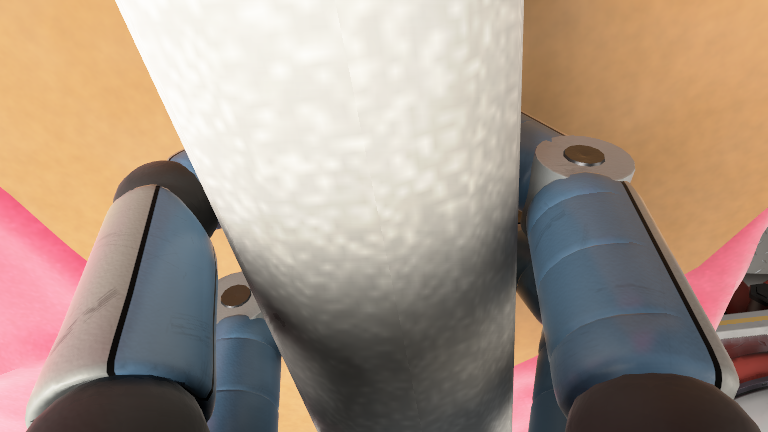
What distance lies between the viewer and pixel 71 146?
174 mm

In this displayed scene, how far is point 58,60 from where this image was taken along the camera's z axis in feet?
0.500

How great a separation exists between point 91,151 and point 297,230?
16.6 cm

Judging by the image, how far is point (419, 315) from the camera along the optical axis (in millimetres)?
64

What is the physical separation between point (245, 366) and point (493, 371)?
51 mm

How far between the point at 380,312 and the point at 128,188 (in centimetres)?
5.2

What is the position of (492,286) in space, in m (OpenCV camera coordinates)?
(0.018, 0.012, 0.071)

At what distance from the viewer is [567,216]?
2.63 inches

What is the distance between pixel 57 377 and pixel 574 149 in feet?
0.278

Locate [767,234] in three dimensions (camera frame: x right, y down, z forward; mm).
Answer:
(735, 35, 811)

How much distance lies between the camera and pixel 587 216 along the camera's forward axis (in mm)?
65

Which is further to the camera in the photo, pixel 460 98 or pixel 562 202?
pixel 562 202

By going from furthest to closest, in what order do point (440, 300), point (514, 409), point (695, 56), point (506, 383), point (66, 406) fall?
point (514, 409) > point (695, 56) > point (506, 383) > point (440, 300) > point (66, 406)

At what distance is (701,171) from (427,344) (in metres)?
0.179

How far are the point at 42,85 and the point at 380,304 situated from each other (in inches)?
6.73

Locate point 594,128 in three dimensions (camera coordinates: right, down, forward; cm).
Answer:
(8.5, -3.5, 17.1)

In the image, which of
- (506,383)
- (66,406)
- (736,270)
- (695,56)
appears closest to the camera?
(66,406)

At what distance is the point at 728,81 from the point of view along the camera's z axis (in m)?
0.159

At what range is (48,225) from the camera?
20.0 cm

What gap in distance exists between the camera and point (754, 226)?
0.215 meters

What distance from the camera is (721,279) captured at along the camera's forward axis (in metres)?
0.240

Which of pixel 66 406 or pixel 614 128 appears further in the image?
pixel 614 128
